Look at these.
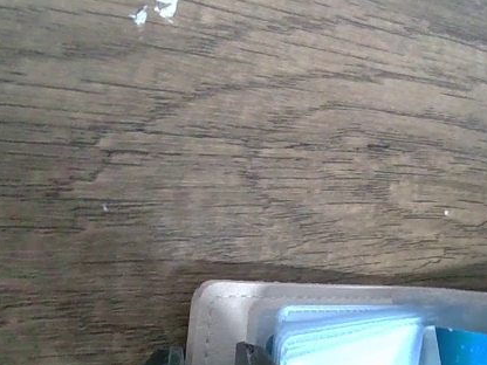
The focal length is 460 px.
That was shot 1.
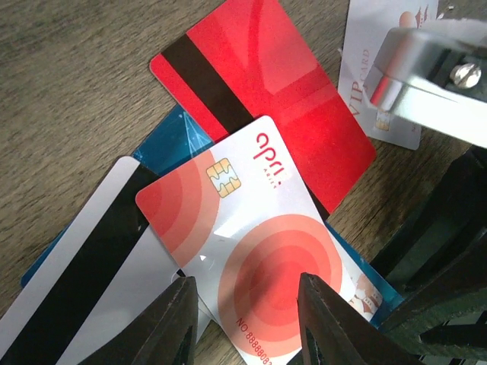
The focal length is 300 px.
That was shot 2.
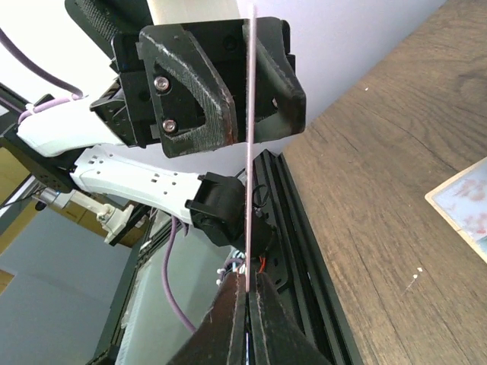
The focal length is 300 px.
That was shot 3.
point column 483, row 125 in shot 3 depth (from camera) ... 32.7 centimetres
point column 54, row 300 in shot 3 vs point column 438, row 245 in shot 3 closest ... point column 438, row 245 in shot 3
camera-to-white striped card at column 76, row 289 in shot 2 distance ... 8.4 centimetres
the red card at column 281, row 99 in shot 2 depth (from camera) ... 11.1 centimetres
